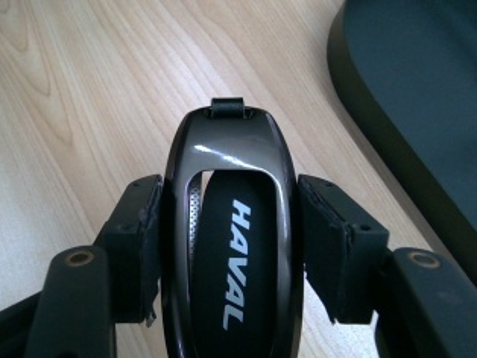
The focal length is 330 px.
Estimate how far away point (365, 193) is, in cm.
20.2
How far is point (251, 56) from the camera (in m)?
0.224
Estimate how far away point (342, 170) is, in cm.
20.5
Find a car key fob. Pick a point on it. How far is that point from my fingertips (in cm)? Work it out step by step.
Where the fingertips would meet: pixel (227, 201), depth ≈ 11.2 cm
Car key fob: pixel (230, 234), depth ≈ 8.6 cm
Forward = object depth - fingertip depth = 8.6 - 11.2 = -2.6 cm
Right of the fingertips ≈ -0.1 cm
Down from the fingertips ≈ 0.7 cm
Total distance = sqrt(forward^2 + right^2 + down^2) = sqrt((-2.6)^2 + (-0.1)^2 + 0.7^2) = 2.7 cm
